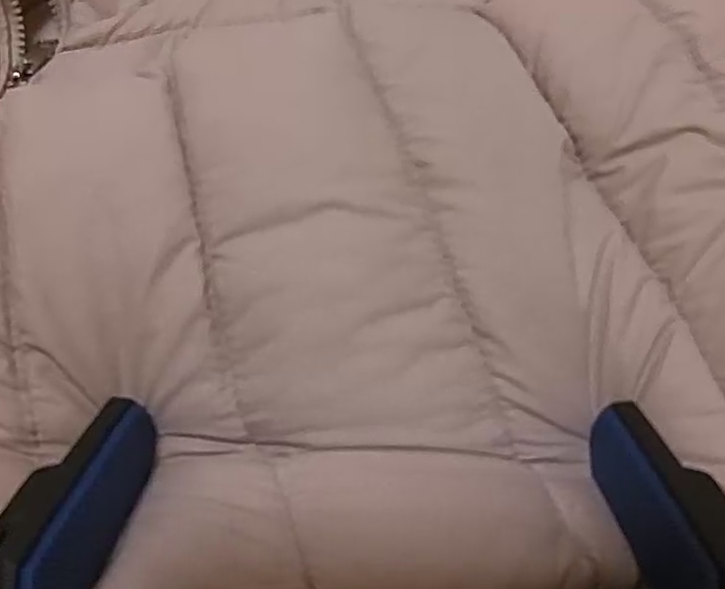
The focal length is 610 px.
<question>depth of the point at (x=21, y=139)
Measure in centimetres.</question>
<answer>It's 13.8 centimetres away.</answer>
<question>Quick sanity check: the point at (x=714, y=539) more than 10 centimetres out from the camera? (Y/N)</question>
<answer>N</answer>
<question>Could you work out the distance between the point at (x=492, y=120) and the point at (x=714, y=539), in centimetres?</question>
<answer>~10.8 centimetres</answer>
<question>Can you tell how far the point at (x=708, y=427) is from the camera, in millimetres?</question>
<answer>It's 90 millimetres away.</answer>
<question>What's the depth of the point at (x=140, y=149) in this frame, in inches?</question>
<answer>5.2 inches or so.</answer>
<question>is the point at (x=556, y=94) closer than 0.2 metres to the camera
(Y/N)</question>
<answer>Y</answer>
